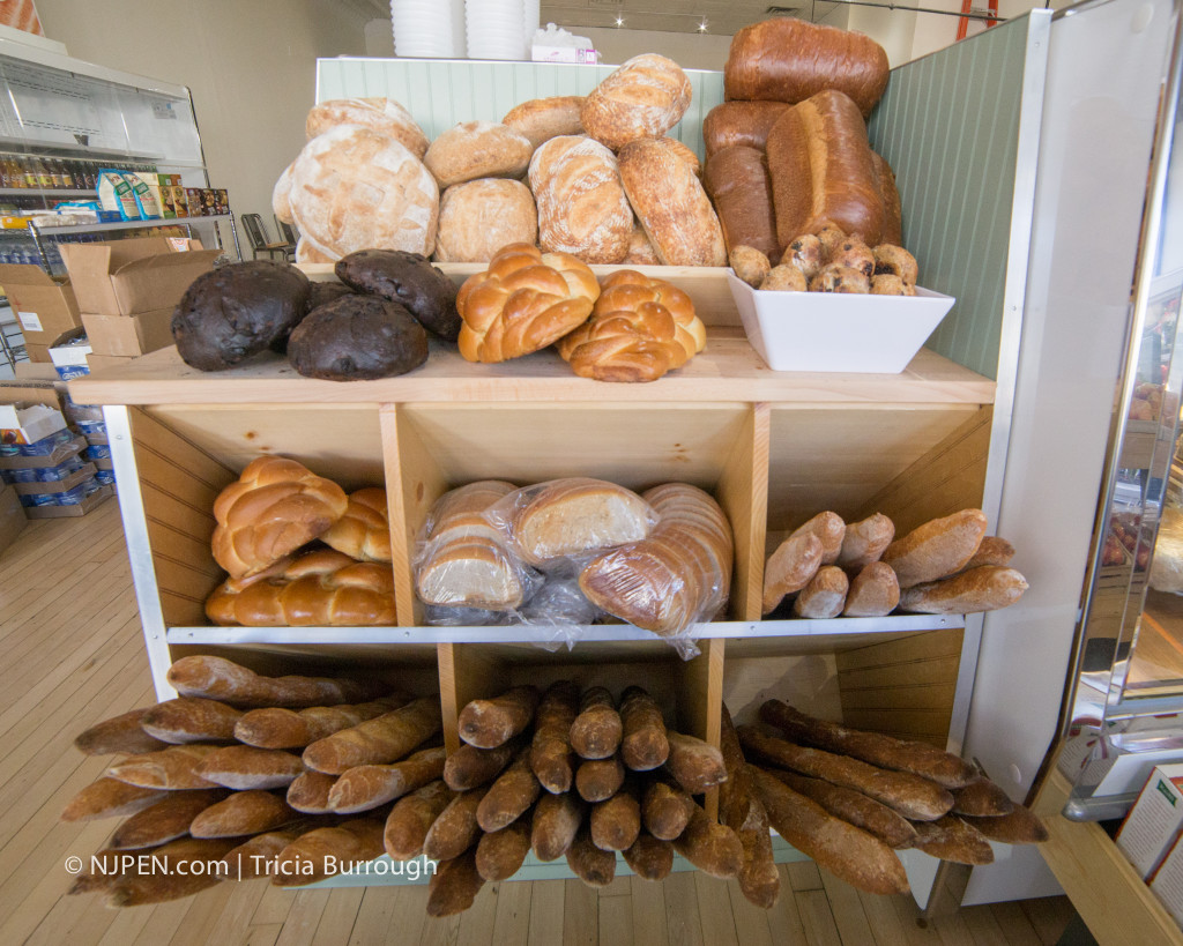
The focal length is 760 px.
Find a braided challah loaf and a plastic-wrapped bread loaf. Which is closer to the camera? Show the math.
Braided challah loaf: pixel (307, 594), depth ≈ 126.0 cm
Plastic-wrapped bread loaf: pixel (668, 565), depth ≈ 112.1 cm
Compare the depths: 112.1 < 126.0
Answer: plastic-wrapped bread loaf
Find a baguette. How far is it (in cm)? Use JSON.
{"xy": [262, 687], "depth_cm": 126.6}
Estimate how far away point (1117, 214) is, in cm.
97.1
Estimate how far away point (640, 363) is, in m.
1.09
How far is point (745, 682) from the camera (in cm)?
178.2
